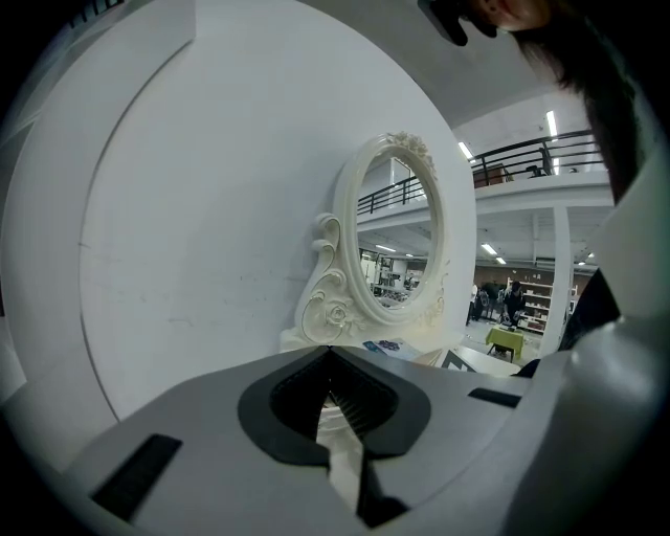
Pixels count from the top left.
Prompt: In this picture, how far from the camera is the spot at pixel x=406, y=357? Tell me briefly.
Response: The estimated depth of the spot at pixel x=406, y=357 from the camera is 372 mm.

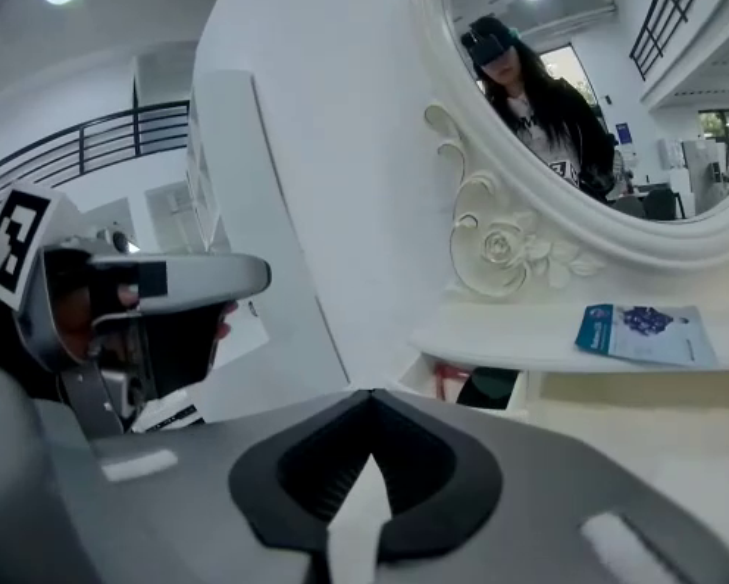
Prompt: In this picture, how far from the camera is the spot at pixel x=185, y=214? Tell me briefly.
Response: The estimated depth of the spot at pixel x=185, y=214 from the camera is 3172 mm.

